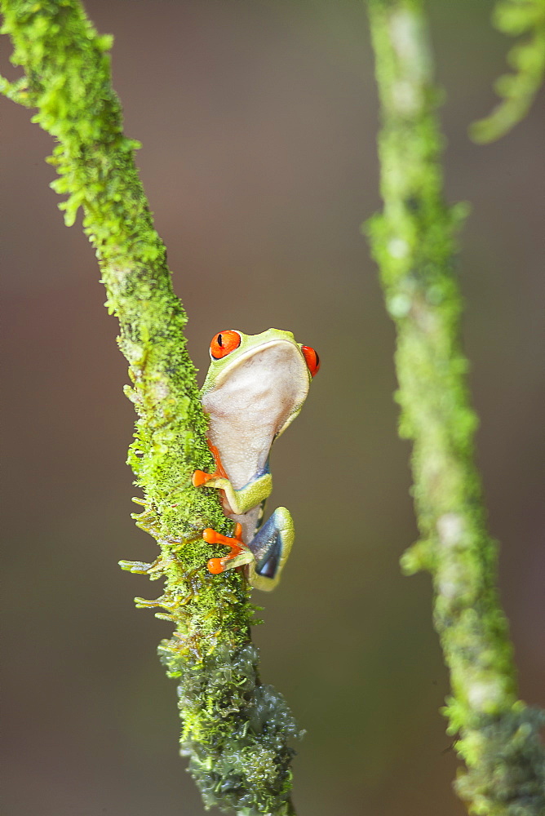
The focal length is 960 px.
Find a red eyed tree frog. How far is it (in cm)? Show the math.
Location: (246, 441)
Opposite edges: (251, 583), (256, 336)
Apparent span = √((256 - 251)² + (583 - 336)²) = 247 px
Actual span ≈ 4.6 cm
Depth = focal length · actual span / apparent span = 960 · 4.6 / 247 = 17.9 cm
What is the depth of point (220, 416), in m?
0.178
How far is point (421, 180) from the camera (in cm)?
16.1
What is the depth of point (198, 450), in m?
0.162
